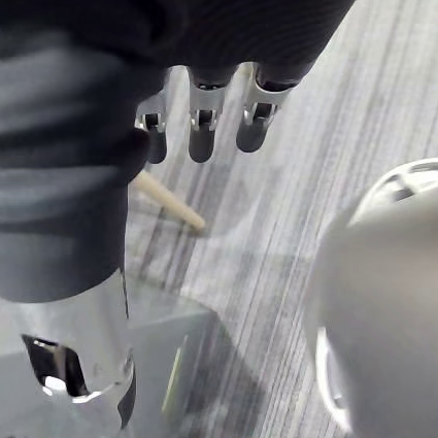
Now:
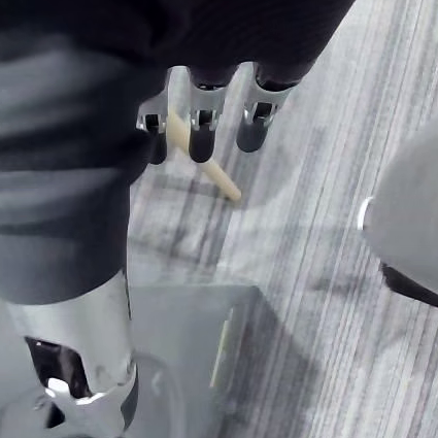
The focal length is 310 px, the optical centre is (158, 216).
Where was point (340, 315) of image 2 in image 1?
[286, 341]
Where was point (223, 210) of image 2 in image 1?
[188, 237]
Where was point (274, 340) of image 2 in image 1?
[228, 363]
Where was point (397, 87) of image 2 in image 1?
[344, 134]
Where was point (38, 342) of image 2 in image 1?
on the gripper
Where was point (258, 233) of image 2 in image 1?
[218, 261]
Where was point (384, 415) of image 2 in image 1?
[320, 436]
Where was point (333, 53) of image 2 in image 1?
[291, 98]
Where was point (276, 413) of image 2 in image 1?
[226, 431]
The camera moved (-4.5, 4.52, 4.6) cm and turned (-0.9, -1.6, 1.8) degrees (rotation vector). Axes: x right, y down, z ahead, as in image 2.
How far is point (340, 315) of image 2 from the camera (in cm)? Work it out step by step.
In image 1: (286, 341)
Lens distortion: small
Corrected for the turn = (286, 341) rotated by (0.9, 1.6, -1.8) degrees = (299, 333)
Parallax in x = 299 − 340 = -41 px
Pixels from centre = 299 − 158 = 141 px
Depth = (focal length × move right − pixels from centre × move ahead) / parallax = (310 × (-4.5) − 141 × 4.6) / (-41) = (-1395 − 648.6) / (-41) = -2043.6 / (-41) = 49.8 cm
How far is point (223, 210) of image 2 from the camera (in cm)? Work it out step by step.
In image 1: (188, 237)
Lens distortion: small
Corrected for the turn = (188, 237) rotated by (0.9, 1.6, -1.8) degrees = (197, 231)
Parallax in x = 197 − 223 = -26 px
Pixels from centre = 197 − 158 = 39 px
Depth = (focal length × move right − pixels from centre × move ahead) / parallax = (310 × (-4.5) − 39 × 4.6) / (-26) = (-1395 − 179.4) / (-26) = -1574.4 / (-26) = 60.6 cm
